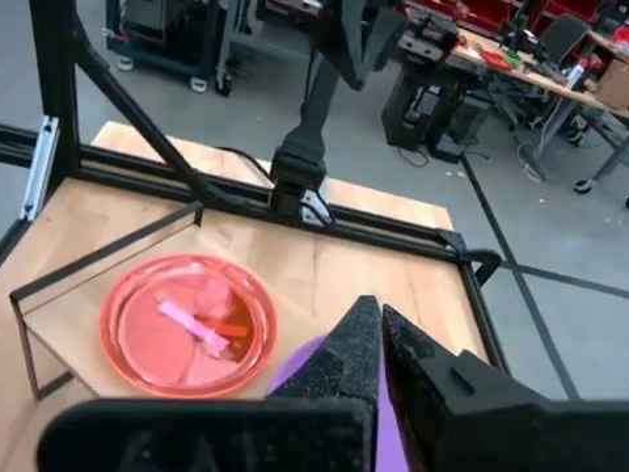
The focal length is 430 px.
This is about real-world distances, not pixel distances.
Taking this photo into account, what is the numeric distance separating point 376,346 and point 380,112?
338.1 centimetres

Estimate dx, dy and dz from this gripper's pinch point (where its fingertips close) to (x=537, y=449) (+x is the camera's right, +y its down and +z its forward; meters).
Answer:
(0.005, 0.000, -0.072)

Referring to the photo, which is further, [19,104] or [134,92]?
[134,92]

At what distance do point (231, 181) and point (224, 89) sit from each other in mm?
2060

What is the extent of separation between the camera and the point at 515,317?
6.564 feet

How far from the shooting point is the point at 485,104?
2.710 meters

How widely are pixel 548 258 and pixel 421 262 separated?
6.726 feet

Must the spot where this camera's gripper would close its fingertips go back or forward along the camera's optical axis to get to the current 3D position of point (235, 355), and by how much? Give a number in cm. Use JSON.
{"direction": "forward", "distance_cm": 27.9}

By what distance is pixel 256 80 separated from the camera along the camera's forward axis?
2986 mm

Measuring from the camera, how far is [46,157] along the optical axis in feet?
2.027

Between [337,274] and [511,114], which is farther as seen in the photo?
[511,114]

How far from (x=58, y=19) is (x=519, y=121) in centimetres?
419.9

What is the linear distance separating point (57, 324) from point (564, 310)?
93.51 inches

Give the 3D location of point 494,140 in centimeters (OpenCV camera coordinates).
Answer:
(153.1, -80.7, 353.8)

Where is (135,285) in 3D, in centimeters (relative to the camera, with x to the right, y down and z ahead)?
(-16.9, 4.6, 40.7)

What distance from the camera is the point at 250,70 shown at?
3076mm

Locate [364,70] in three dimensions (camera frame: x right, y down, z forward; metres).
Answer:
(0.042, -0.139, 0.354)

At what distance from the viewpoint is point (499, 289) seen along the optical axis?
2122 mm

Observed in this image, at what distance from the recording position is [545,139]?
3.400 metres

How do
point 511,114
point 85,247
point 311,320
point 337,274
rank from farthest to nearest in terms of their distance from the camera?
point 511,114
point 337,274
point 85,247
point 311,320

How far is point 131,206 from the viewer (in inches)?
27.08

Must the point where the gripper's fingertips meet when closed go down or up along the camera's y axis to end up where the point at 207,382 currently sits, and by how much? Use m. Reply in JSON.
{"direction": "down", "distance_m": 0.105}

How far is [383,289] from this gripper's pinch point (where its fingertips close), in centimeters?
62.5

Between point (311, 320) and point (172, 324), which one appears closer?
point (172, 324)

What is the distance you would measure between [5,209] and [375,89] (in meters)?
2.809

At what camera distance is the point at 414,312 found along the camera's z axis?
70.1cm

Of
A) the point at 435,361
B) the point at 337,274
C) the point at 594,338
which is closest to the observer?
the point at 435,361
